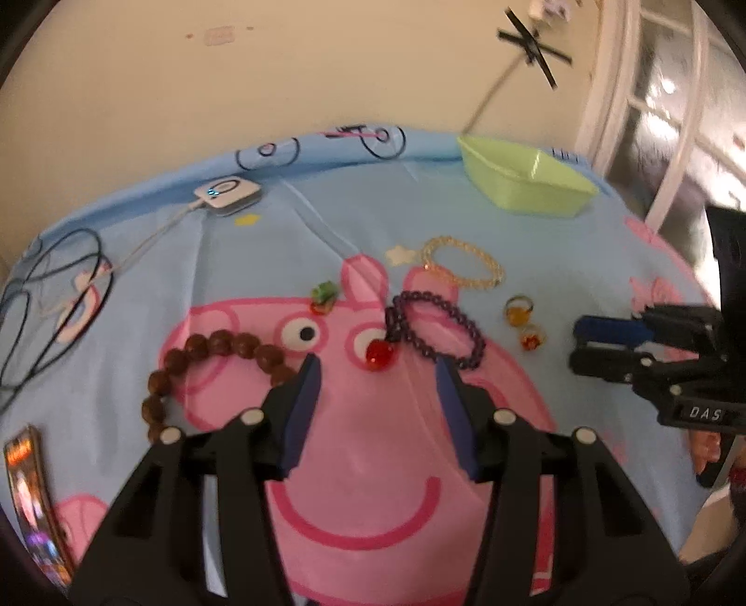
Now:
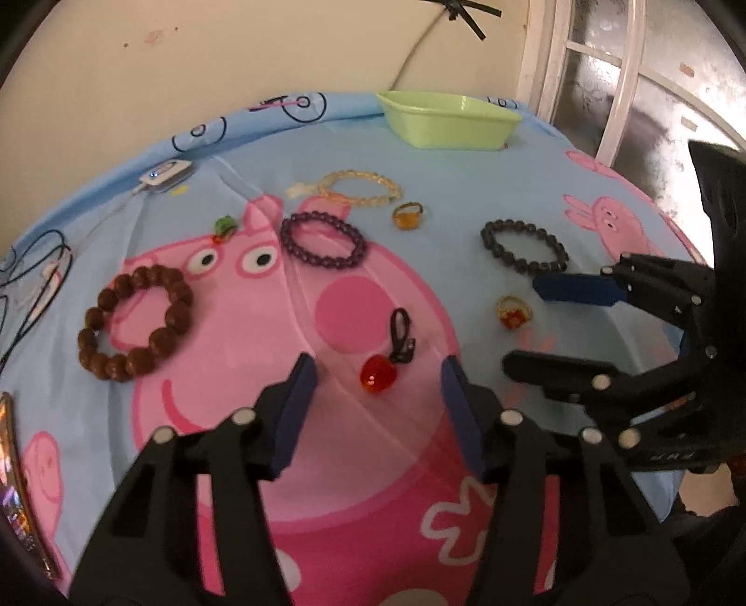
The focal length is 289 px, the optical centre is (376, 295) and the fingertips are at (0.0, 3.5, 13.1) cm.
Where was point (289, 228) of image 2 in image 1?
[402, 309]
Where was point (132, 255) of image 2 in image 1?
[200, 302]
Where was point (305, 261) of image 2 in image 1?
[427, 356]
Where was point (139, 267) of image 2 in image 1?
[218, 330]
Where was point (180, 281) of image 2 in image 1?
[282, 364]
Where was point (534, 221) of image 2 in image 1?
[611, 314]
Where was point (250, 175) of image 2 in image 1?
[336, 222]
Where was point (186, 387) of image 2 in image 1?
[306, 490]
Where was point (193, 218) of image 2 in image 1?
[274, 268]
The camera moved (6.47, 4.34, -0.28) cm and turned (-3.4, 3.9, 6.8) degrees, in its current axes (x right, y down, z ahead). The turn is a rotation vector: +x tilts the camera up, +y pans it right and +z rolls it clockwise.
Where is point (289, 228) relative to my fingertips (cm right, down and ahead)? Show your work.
In image 1: (402, 309)
Lens distortion: small
Without the rotation = (402, 309) rotated by (3.4, -3.9, -6.8) degrees = (383, 290)
Shift in x = 383 − 289 = 94 px
Pixels from centre = 383 − 376 = 7 px
Depth = (focal length × move right − pixels from centre × move ahead) / shift = (289 × 6.47 − 7 × (-0.28)) / 94 = (1869.83 − (-1.96)) / 94 = 1871.79 / 94 = 19.9 cm
Right of the camera ≈ -6.4 cm
Down from the camera ≈ -4.9 cm
From the fingertips = (right, down, depth) − fingertips = (-6.4, -4.9, 19.9) − (0.0, 3.5, 13.1) = (-6.4, -8.4, 6.8) cm
Is that point where the fingertips would close? no
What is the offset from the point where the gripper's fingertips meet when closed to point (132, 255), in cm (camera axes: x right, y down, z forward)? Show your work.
In image 1: (200, 302)
Lens distortion: too large to triangulate
Depth ≈ 17.7 cm
Right of the camera ≈ -20.7 cm
Down from the camera ≈ -3.4 cm
From the fingertips = (right, down, depth) − fingertips = (-20.7, -3.4, 17.7) − (0.0, 3.5, 13.1) = (-20.7, -6.9, 4.6) cm
Is that point where the fingertips would close? no
